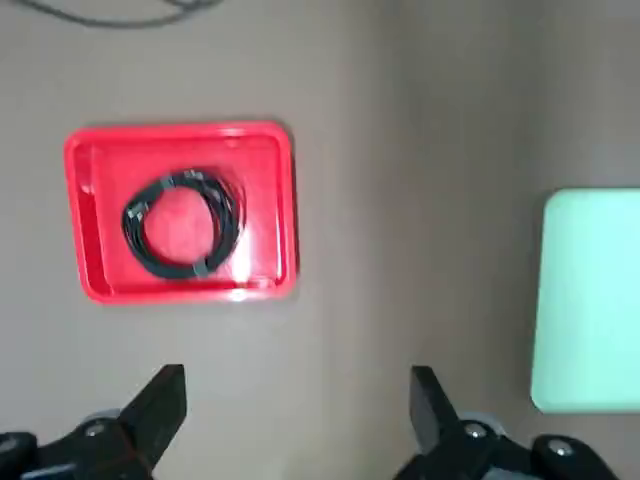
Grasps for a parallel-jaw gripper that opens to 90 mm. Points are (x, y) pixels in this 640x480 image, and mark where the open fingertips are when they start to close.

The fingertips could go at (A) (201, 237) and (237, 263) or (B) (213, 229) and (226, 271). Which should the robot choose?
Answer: A

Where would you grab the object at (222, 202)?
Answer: [[155, 175], [167, 202]]

